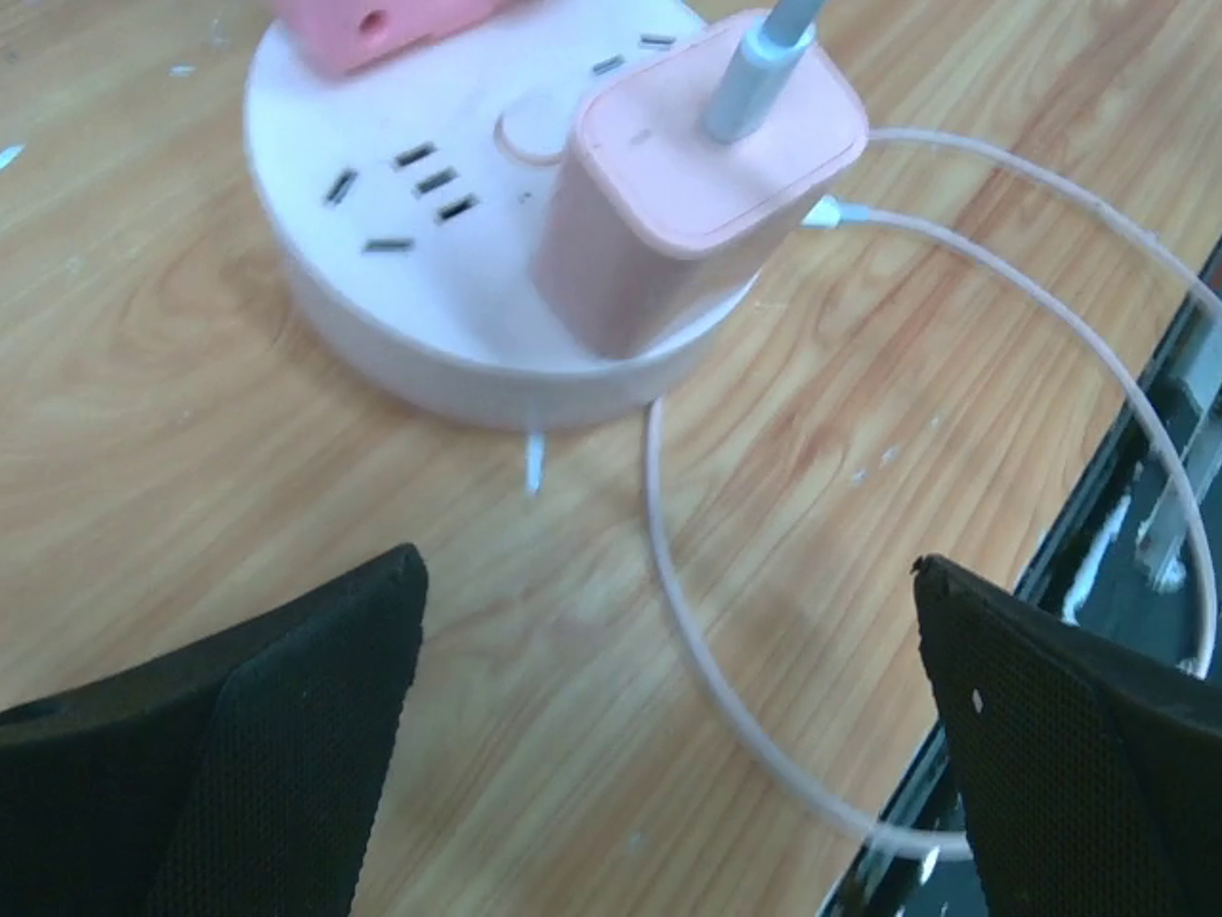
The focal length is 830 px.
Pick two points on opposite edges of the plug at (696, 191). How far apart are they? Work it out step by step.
Actual span ≈ 3.5 cm
Edges: (597, 92), (766, 261)
Span in the image = √((766 − 597)² + (261 − 92)²) = 239 px
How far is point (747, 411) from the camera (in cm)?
18.7
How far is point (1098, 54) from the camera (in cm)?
27.0
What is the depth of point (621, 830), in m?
0.152
